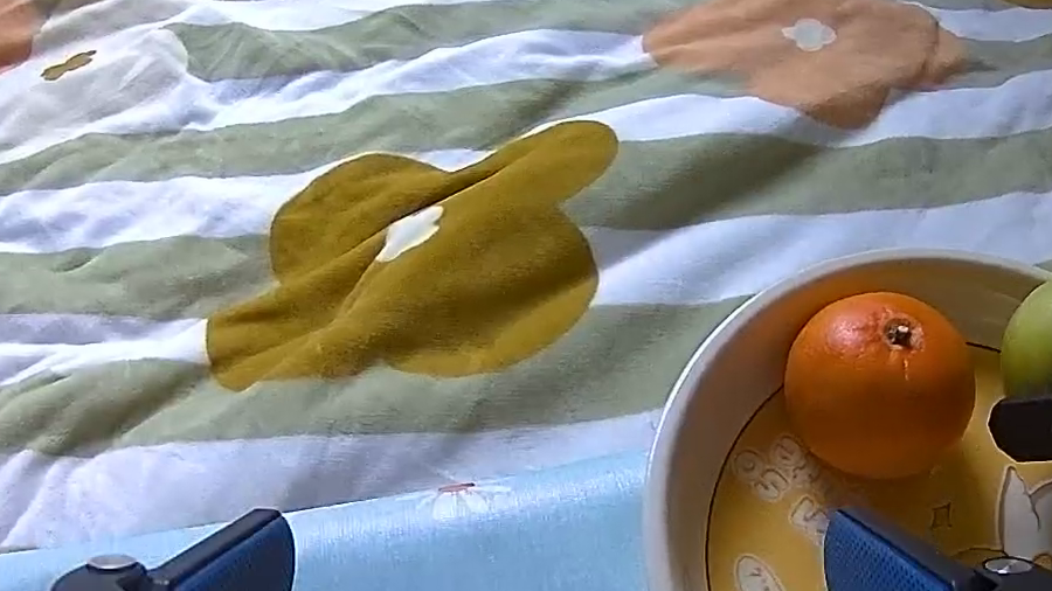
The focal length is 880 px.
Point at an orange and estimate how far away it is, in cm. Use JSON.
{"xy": [879, 373], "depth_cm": 23.1}
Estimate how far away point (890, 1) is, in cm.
76.7
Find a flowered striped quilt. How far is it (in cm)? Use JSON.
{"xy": [373, 178], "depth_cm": 63.6}
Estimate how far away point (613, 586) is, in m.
0.243
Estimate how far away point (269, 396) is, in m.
0.493
